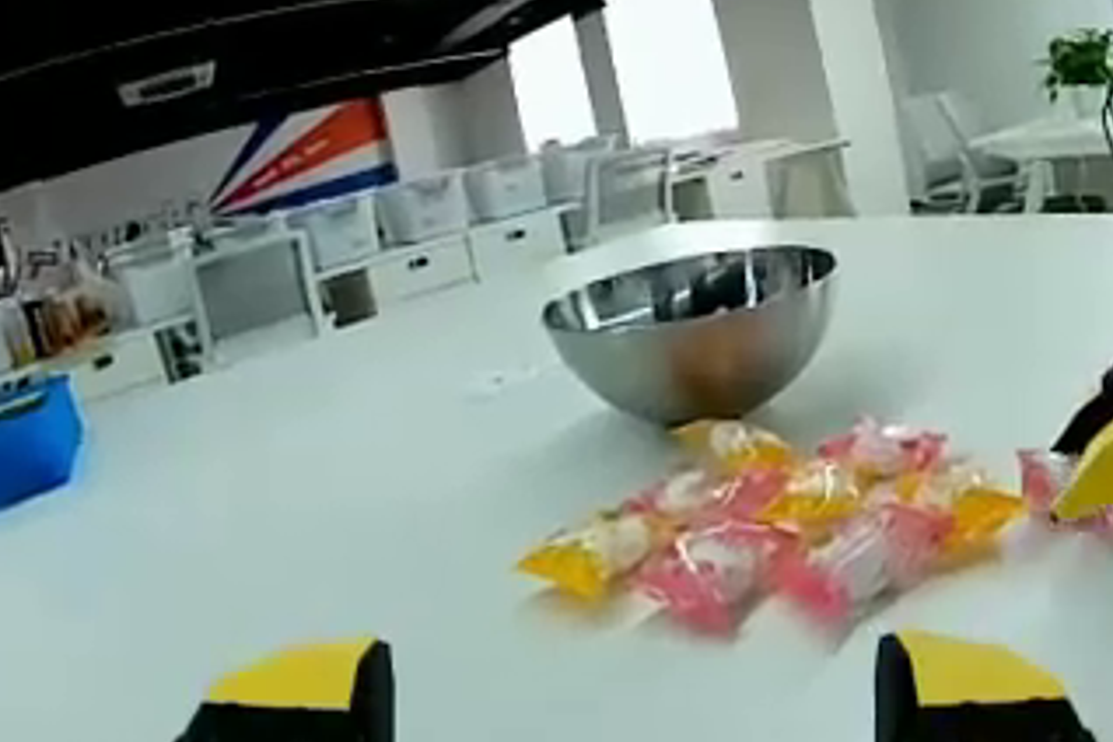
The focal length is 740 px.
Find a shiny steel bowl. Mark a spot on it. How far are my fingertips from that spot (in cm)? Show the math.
Where the fingertips would meet: pixel (615, 576), depth ~ 12.4 cm
Shiny steel bowl: pixel (684, 341), depth ~ 40.2 cm
Forward = object depth - fingertip depth = 40.2 - 12.4 = 27.8 cm
Right of the fingertips ~ 3.2 cm
Down from the fingertips ~ -2.4 cm
Total distance = sqrt(forward**2 + right**2 + down**2) = sqrt(27.8**2 + 3.2**2 + (-2.4)**2) = 28.1 cm
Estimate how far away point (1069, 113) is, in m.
2.527
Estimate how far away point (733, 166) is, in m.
3.369
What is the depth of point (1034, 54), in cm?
414.9
